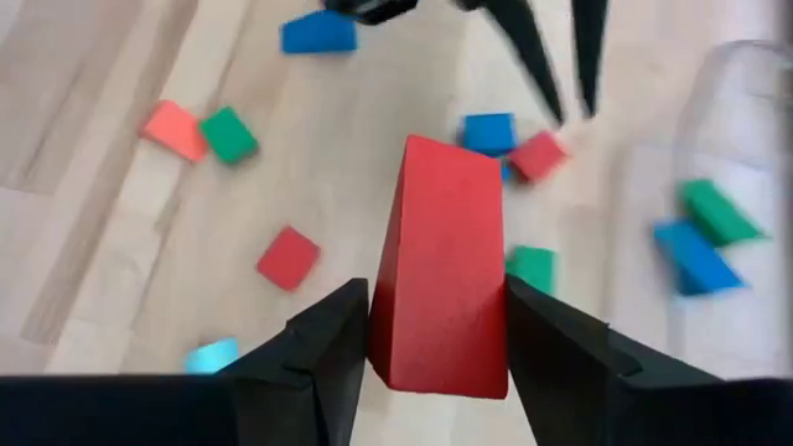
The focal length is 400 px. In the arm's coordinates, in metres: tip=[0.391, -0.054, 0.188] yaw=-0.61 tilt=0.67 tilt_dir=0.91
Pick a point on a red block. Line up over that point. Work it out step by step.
Red block: pixel (436, 317)
Spot straight below the gripper: (439, 293)
Error right in the image ≈ -0.002 m
Error up in the image ≈ -0.008 m
Image right, in the arm's axes = (cos(yaw), sin(yaw)) = (cos(-0.61), sin(-0.61)) = (0.820, -0.573)
Image up, in the arm's axes = (-sin(yaw), cos(yaw)) = (0.573, 0.820)
Move = error right × image right + error up × image up = -0.002 × (0.820, -0.573) + (-0.008) × (0.573, 0.820) = (-0.006, -0.005) m
Target = tip + move = (0.391, -0.054) + (-0.006, -0.005) = (0.385, -0.059) m
Length of the move = √((-0.006)² + (-0.005)²) = 0.008 m
Lined up already (within 0.02 m)? 0.008 < 0.02, so yes
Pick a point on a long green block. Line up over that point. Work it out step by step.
Long green block: pixel (722, 223)
Spot straight below the gripper: (439, 293)
Error right in the image ≈ 0.242 m
Error up in the image ≈ 0.079 m
Image right, in the arm's axes = (cos(yaw), sin(yaw)) = (cos(-0.61), sin(-0.61)) = (0.820, -0.573)
Image up, in the arm's axes = (-sin(yaw), cos(yaw)) = (0.573, 0.820)
Move = error right × image right + error up × image up = 0.242 × (0.820, -0.573) + 0.079 × (0.573, 0.820) = (0.244, -0.074) m
Target = tip + move = (0.391, -0.054) + (0.244, -0.074) = (0.635, -0.128) m
Length of the move = √(0.244² + (-0.074)²) = 0.255 m
Lined up already (within 0.02 m)? 0.255 ≥ 0.02, so no
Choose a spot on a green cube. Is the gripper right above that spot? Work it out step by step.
Green cube: pixel (232, 141)
Spot straight below the gripper: (439, 293)
Error right in the image ≈ -0.129 m
Error up in the image ≈ 0.134 m
Image right, in the arm's axes = (cos(yaw), sin(yaw)) = (cos(-0.61), sin(-0.61)) = (0.820, -0.573)
Image up, in the arm's axes = (-sin(yaw), cos(yaw)) = (0.573, 0.820)
Move = error right × image right + error up × image up = -0.129 × (0.820, -0.573) + 0.134 × (0.573, 0.820) = (-0.029, 0.184) m
Target = tip + move = (0.391, -0.054) + (-0.029, 0.184) = (0.362, 0.130) m
Length of the move = √((-0.029)² + 0.184²) = 0.186 m
Lined up (within 0.02 m)? 0.186 ≥ 0.02, so no
